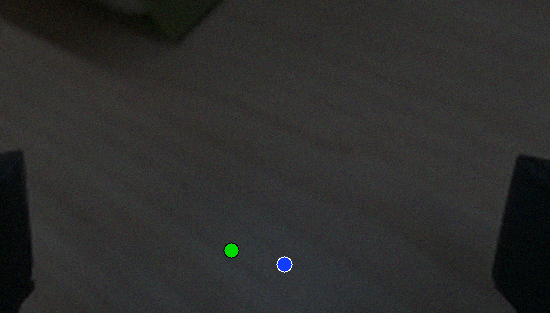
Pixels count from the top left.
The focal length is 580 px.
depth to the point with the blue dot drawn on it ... 134 millimeters
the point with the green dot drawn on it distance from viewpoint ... 136 millimeters
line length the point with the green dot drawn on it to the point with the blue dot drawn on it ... 13 millimeters
